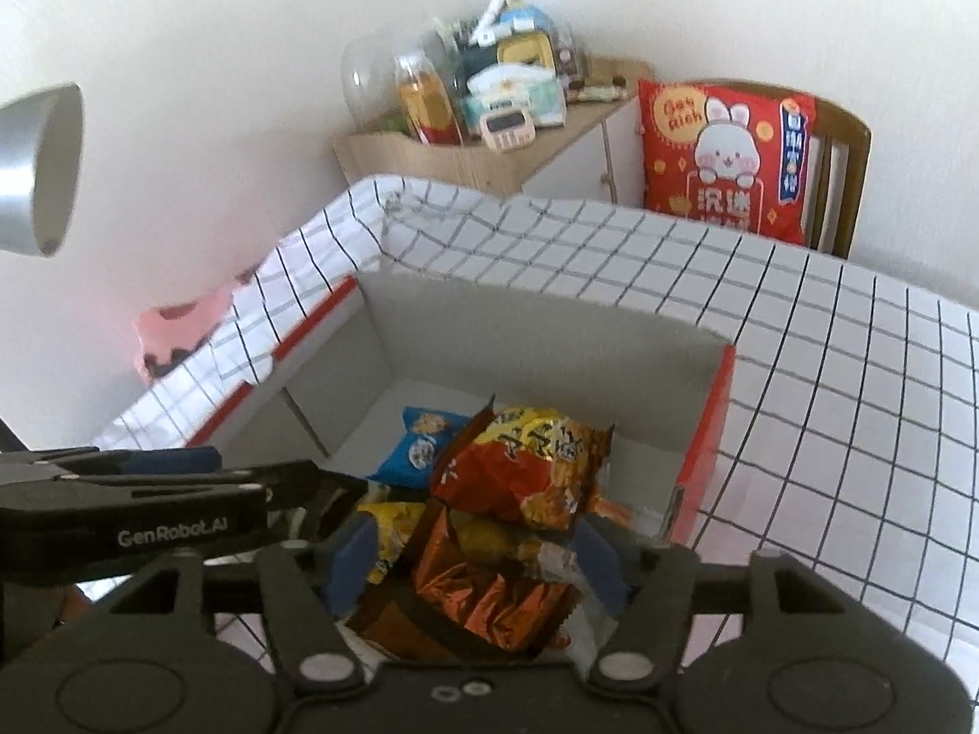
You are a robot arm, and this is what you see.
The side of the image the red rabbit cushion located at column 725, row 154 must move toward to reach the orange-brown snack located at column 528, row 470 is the left.
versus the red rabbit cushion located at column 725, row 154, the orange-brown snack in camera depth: closer
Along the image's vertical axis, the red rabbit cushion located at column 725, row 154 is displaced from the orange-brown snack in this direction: up.
